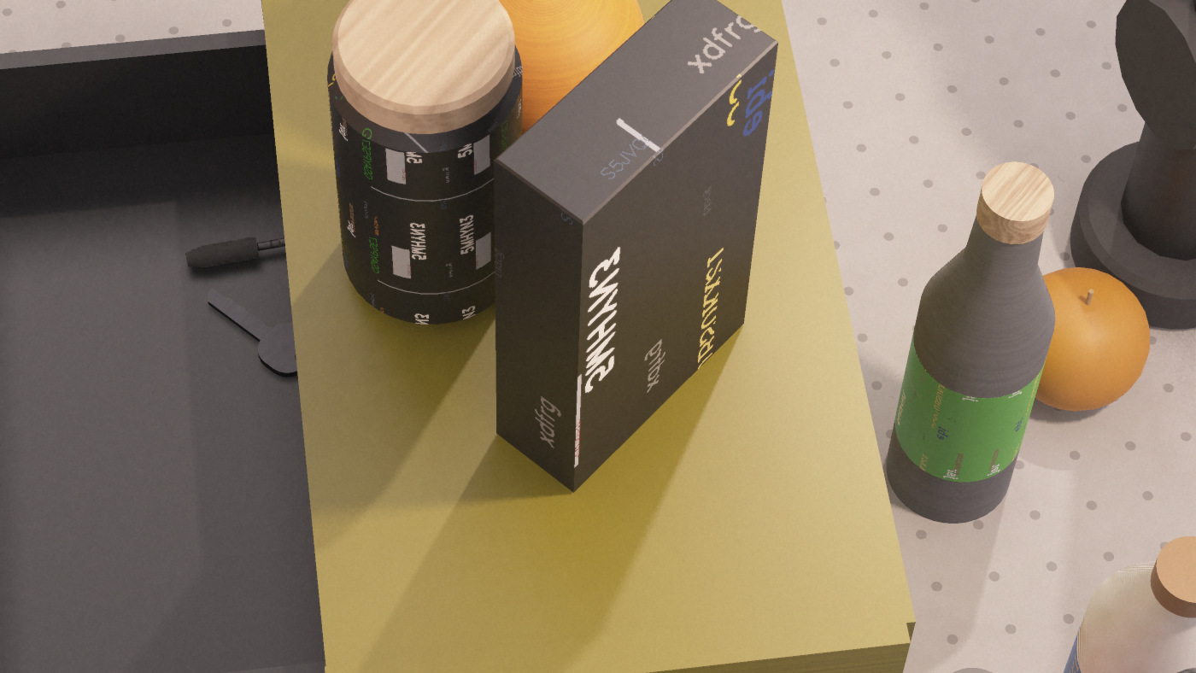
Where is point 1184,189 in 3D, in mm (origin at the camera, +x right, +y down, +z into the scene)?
(277, -70, 1391)

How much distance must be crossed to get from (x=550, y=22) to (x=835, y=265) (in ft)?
0.466

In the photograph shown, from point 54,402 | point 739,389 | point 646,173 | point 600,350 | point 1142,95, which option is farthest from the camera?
point 1142,95

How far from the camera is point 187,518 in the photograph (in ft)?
3.769

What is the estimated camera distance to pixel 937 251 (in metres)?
1.480

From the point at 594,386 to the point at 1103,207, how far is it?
52.2 centimetres

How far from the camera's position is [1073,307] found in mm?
1388

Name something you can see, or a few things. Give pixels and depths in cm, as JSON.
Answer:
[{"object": "bottle", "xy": [976, 357], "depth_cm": 127.6}, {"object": "plug", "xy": [229, 251], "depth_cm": 120.6}]

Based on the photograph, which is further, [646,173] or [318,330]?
[318,330]

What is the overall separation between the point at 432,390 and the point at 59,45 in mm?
540

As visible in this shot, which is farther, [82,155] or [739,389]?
[82,155]

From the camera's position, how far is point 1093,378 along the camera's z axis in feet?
4.550

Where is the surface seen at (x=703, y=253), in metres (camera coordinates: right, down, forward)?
(0.036, -0.029, 1.012)

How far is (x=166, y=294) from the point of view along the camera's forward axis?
1.205m

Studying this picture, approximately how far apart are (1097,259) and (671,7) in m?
0.540

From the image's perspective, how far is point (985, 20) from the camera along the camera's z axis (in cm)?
156.0

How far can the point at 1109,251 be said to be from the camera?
1440mm

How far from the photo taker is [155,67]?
3.939 feet
